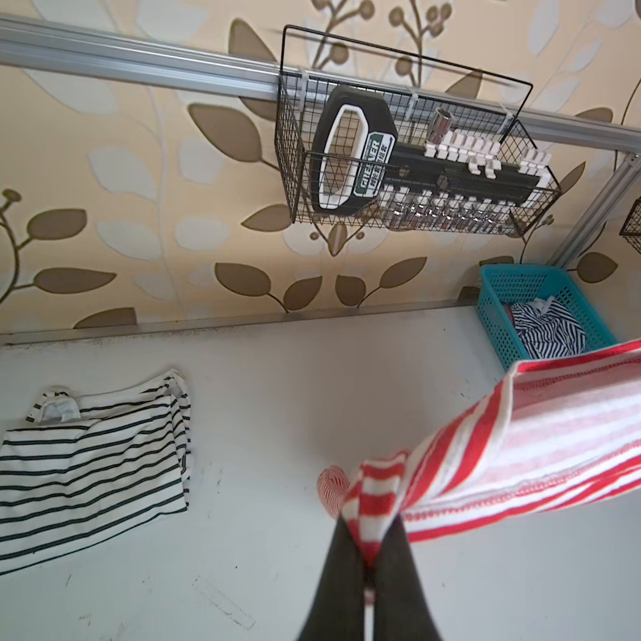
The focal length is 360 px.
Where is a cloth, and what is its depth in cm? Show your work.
Location: (91, 473)
Endpoints: (49, 390), (97, 542)
Size in pixels = √((97 - 49)² + (542 - 390)²) = 159 px
Physical size ≈ 23.0 cm
Distance = focal length × physical size / size in pixels = 360 × 23.0 / 159 = 52.1 cm
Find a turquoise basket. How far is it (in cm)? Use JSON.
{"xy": [511, 283], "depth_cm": 87.9}
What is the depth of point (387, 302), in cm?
84.8
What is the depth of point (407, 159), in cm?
40.7
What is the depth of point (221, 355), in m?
0.65
